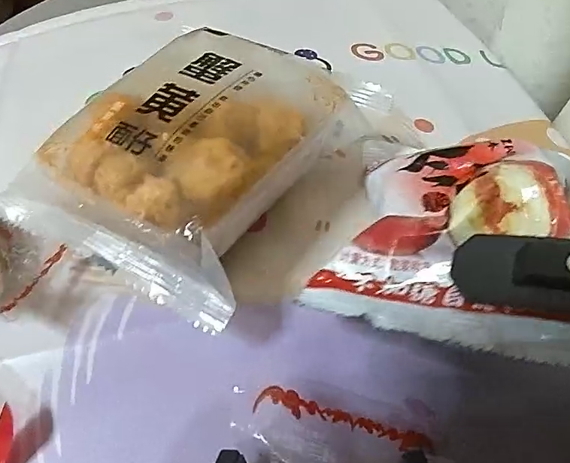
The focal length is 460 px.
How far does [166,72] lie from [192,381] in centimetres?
10.9

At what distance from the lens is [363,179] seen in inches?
7.87

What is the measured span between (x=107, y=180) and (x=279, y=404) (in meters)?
0.089

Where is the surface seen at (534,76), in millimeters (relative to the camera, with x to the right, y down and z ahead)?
(163, -116, 271)

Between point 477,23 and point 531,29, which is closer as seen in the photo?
point 531,29

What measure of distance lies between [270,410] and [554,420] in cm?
10.7

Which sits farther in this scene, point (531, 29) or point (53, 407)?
point (531, 29)

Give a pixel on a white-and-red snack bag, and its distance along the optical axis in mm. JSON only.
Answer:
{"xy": [438, 222], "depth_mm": 133}

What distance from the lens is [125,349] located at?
0.146 meters

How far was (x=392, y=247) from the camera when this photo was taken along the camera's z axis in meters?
0.137

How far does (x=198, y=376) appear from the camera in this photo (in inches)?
5.63

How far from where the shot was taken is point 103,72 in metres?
0.241

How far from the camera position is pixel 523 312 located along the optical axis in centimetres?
10.4

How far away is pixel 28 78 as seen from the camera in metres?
0.241

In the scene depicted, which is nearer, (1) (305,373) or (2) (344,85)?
(1) (305,373)

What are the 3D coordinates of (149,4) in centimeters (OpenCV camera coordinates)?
(-9.6, -16.8, 29.5)

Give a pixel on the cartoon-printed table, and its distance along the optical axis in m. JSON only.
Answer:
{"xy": [168, 410], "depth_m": 0.135}

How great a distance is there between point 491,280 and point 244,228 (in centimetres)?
7.7

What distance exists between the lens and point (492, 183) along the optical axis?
0.124 meters
